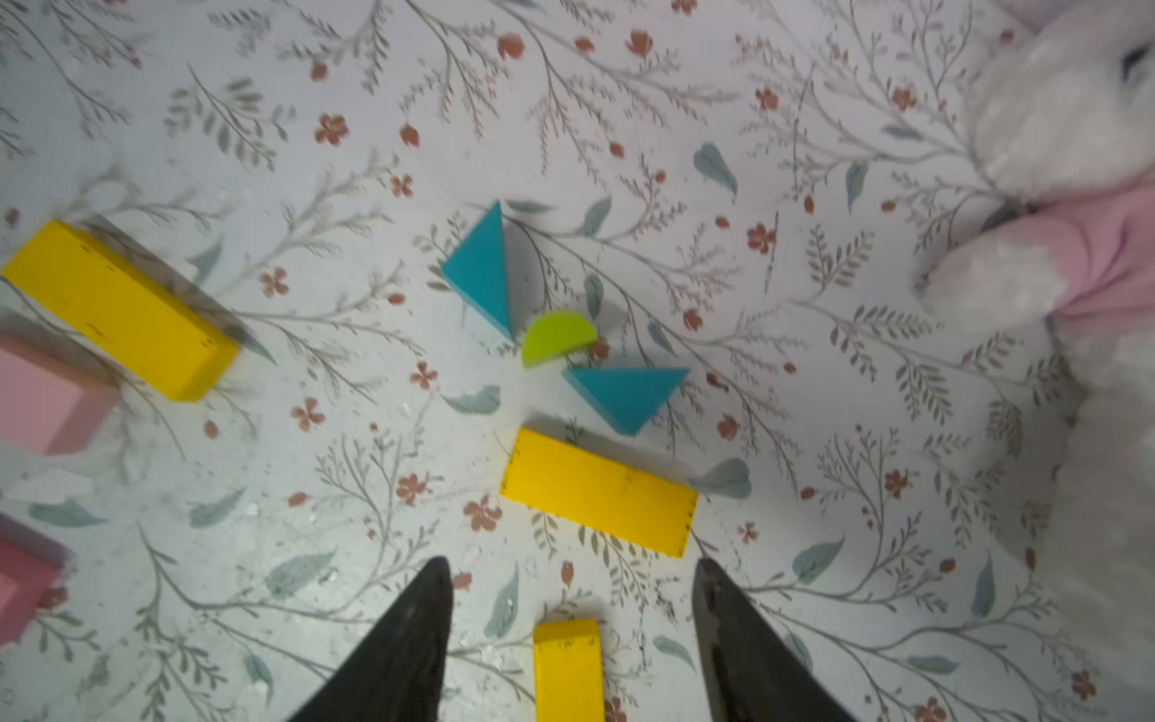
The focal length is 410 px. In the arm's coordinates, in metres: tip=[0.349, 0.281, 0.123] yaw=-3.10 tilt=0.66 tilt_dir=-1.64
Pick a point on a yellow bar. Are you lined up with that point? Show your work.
Yellow bar: at (559, 479)
Spot straight below the gripper: (556, 517)
Gap right in the picture ≈ 0.002 m
Gap up in the picture ≈ 0.016 m
Picture right, in the arm's axes = (cos(yaw), sin(yaw)) = (cos(-3.10), sin(-3.10)) = (-0.999, -0.042)
Picture up, in the arm's axes = (-sin(yaw), cos(yaw)) = (0.042, -0.999)
Move = gap right × picture right + gap up × picture up = 0.002 × (-0.999, -0.042) + 0.016 × (0.042, -0.999) = (-0.001, -0.016) m
Target = tip + move = (0.349, 0.281) + (-0.001, -0.016) = (0.348, 0.265) m
Length of the move = √((-0.001)² + (-0.016)²) = 0.016 m
Lined up (within 0.02 m)? 0.016 < 0.02, so yes
